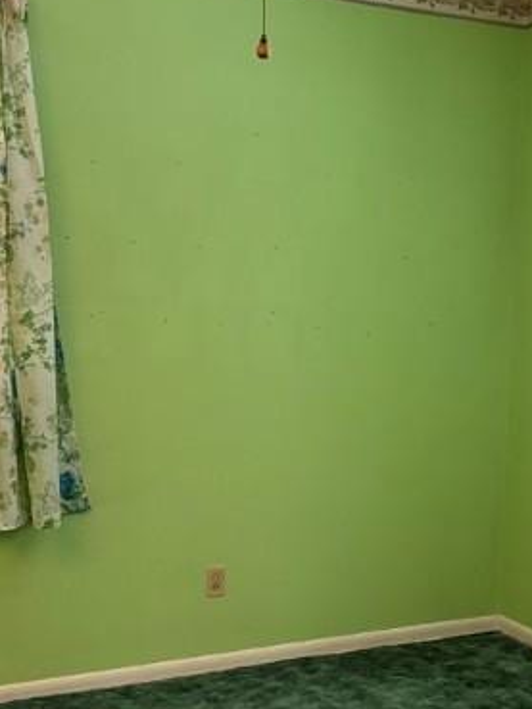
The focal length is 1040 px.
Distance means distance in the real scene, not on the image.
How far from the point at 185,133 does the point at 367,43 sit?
81 cm

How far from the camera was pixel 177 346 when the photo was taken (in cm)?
382

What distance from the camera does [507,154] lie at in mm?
4303

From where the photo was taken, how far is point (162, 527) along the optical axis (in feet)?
12.5

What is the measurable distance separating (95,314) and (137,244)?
283 millimetres

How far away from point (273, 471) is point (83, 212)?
45.3 inches

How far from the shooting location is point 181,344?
3823 mm

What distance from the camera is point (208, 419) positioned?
152 inches

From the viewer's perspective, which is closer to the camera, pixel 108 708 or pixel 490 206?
pixel 108 708

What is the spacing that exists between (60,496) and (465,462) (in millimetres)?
1689

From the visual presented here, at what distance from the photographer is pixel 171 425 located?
382cm

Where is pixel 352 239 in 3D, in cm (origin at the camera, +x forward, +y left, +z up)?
(407, -33, 43)

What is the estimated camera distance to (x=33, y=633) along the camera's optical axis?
3.65 metres

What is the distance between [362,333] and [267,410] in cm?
49

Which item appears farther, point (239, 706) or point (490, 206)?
point (490, 206)

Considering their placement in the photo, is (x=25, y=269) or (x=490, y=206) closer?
(x=25, y=269)

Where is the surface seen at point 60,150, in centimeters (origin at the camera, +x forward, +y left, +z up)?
(364, 67, 66)

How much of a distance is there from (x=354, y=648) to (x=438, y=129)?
208 centimetres

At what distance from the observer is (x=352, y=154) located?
405cm

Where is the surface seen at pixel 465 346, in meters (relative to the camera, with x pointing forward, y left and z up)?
(4.27, -0.82, 0.03)

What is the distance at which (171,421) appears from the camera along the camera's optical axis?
382 centimetres
